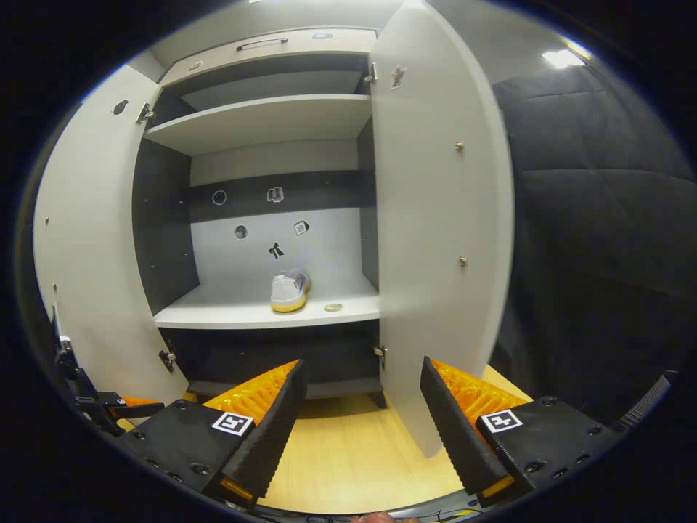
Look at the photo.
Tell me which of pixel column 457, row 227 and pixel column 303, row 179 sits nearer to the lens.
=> pixel column 457, row 227
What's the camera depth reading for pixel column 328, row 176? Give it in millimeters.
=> 573 mm
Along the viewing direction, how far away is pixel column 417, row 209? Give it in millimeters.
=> 230 mm
